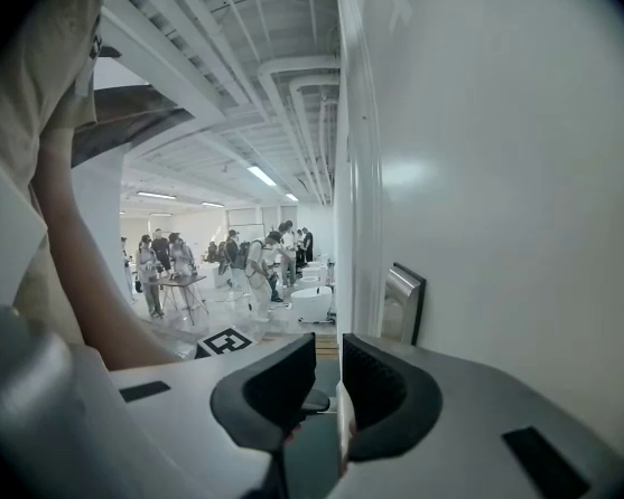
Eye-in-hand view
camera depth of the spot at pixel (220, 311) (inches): 117.2
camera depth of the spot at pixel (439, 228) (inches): 3.9
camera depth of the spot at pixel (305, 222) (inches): 184.9
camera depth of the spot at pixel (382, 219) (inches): 9.3
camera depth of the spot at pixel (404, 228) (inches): 6.3
